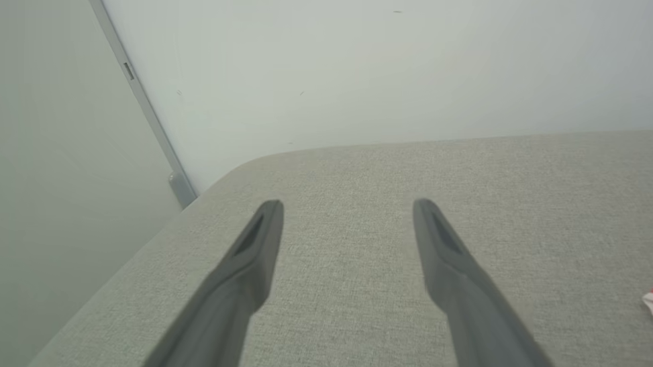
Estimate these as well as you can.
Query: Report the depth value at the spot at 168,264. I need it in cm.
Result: Around 35.3 cm
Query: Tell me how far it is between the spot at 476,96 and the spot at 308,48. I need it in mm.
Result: Around 331 mm
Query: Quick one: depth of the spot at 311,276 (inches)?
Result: Around 10.7 in
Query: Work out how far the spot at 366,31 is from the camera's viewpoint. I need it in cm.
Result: Around 58.4 cm
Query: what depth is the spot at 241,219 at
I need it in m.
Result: Around 0.388 m
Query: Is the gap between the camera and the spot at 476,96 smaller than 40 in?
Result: Yes
